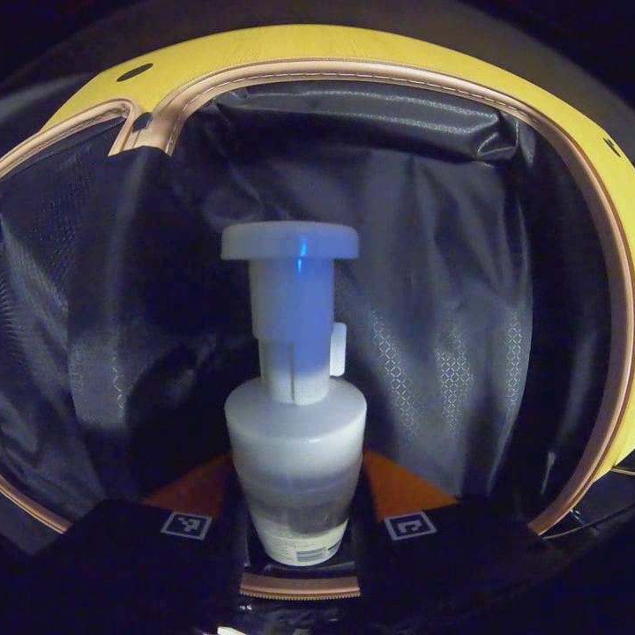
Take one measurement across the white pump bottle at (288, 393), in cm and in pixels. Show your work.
True span ≈ 4.3 cm
Opposite edges: (229, 394), (361, 393)
Apparent span = √((361 - 229)² + (394 - 393)²) = 132 px
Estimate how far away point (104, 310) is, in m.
0.084
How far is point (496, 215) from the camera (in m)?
0.119
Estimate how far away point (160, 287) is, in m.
0.101
